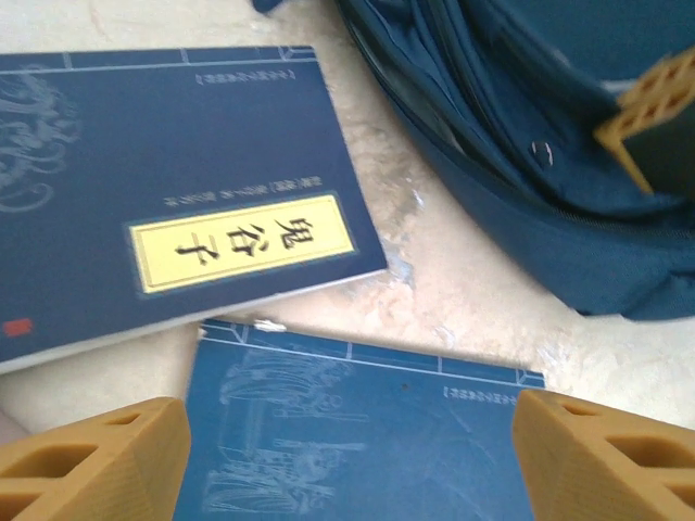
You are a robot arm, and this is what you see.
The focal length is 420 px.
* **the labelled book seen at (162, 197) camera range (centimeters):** 17.8
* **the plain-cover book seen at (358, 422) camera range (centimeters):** 19.2
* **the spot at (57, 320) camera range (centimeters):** 14.7
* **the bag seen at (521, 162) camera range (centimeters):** 21.8
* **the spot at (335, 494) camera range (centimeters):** 18.1
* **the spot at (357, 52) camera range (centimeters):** 24.7
